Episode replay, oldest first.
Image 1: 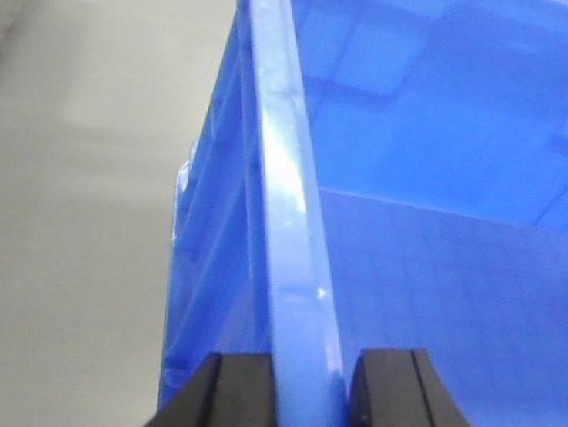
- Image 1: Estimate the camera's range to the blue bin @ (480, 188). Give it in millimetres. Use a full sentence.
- In camera coordinates, the blue bin @ (480, 188) has a depth of 397 millimetres.
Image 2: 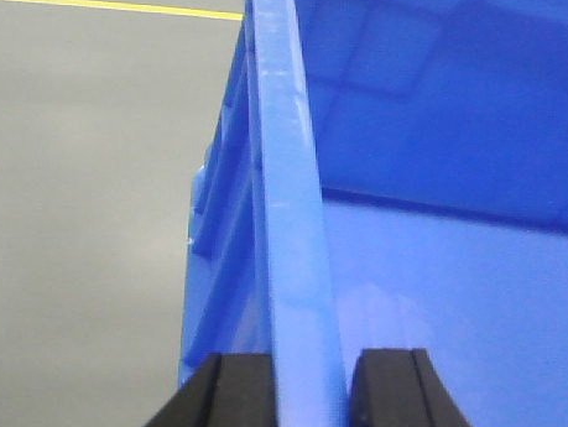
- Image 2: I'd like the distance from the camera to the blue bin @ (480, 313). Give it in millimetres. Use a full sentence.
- From where the picture was taken, the blue bin @ (480, 313) is about 363 millimetres away.
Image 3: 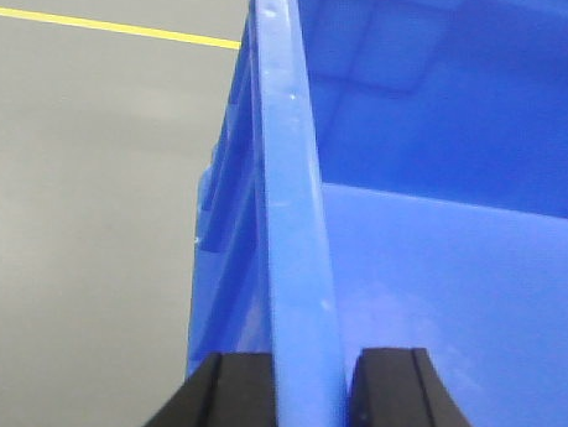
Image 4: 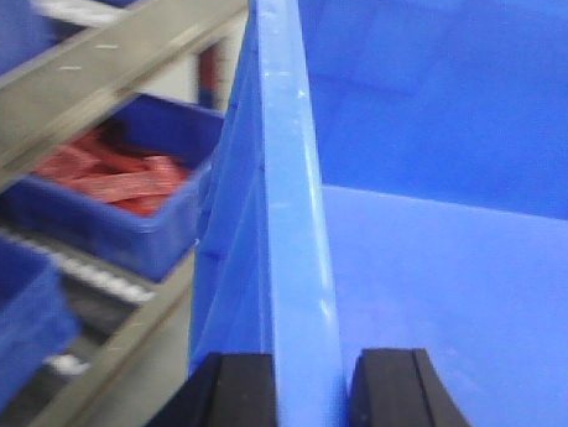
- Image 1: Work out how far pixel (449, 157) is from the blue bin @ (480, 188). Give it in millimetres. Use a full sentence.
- A string stretched from pixel (449, 157) to the blue bin @ (480, 188) would measure 39 millimetres.
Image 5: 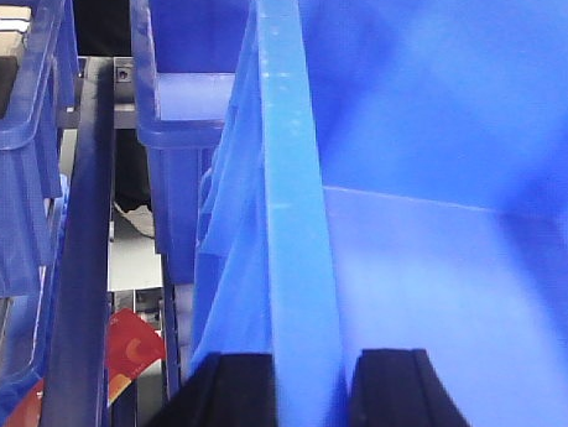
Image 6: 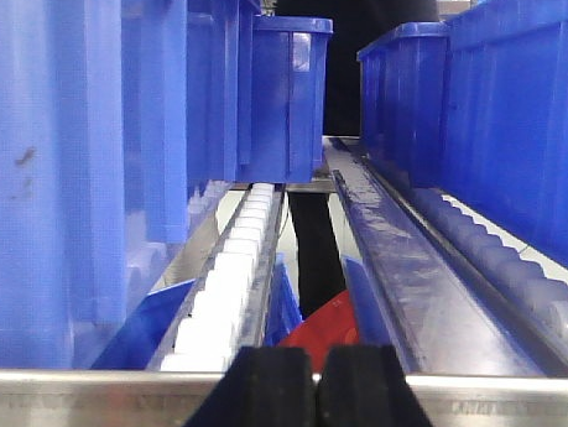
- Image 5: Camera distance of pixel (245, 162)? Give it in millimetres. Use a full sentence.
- The depth of pixel (245, 162) is 251 millimetres.
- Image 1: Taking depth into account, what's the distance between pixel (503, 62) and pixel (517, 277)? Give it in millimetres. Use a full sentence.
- From pixel (503, 62) to pixel (517, 277) it is 146 millimetres.
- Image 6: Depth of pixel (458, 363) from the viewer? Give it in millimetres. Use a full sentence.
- From the lens, pixel (458, 363) is about 230 millimetres away.
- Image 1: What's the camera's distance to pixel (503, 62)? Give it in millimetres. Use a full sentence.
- The camera depth at pixel (503, 62) is 332 millimetres.
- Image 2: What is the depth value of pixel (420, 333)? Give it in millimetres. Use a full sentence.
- From the look of it, pixel (420, 333) is 340 millimetres from the camera.
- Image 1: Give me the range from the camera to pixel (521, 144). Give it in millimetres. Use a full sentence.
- The picture puts pixel (521, 144) at a depth of 371 millimetres.
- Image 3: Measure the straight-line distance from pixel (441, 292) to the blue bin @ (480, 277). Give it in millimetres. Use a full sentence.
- A straight line from pixel (441, 292) to the blue bin @ (480, 277) would be 34 millimetres long.
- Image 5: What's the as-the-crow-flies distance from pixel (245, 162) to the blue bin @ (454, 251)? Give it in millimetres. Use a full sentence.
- Taking depth into account, pixel (245, 162) and the blue bin @ (454, 251) are 197 millimetres apart.
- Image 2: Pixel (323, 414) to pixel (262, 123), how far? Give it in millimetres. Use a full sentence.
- The segment joining pixel (323, 414) and pixel (262, 123) has a length of 66 millimetres.
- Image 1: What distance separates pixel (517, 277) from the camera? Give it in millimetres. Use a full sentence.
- From the look of it, pixel (517, 277) is 399 millimetres from the camera.
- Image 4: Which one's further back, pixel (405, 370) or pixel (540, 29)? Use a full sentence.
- Depth comparison of pixel (405, 370) and pixel (540, 29): the farther is pixel (540, 29).
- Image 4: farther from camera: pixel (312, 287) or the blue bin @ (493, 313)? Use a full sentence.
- Of pixel (312, 287) and the blue bin @ (493, 313), the one farther from the camera is the blue bin @ (493, 313).
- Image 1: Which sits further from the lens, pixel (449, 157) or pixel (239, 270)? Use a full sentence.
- Of pixel (239, 270) and pixel (449, 157), the one farther from the camera is pixel (449, 157).
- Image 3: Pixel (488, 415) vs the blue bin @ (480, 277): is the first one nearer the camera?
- Yes.
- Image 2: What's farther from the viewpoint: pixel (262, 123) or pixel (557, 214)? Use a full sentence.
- In terms of distance to the camera, between pixel (262, 123) and pixel (557, 214) the larger belongs to pixel (557, 214).
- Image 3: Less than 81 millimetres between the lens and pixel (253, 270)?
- No.
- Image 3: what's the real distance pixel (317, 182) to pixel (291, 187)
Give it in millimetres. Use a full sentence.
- The segment joining pixel (317, 182) and pixel (291, 187) has a length of 22 millimetres.
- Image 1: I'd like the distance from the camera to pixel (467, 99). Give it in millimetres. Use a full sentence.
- The range from the camera to pixel (467, 99) is 343 millimetres.
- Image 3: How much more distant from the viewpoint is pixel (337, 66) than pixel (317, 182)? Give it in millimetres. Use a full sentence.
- The extra depth of pixel (337, 66) over pixel (317, 182) is 188 millimetres.
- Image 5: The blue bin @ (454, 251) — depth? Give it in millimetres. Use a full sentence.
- From where the picture was taken, the blue bin @ (454, 251) is about 395 millimetres away.
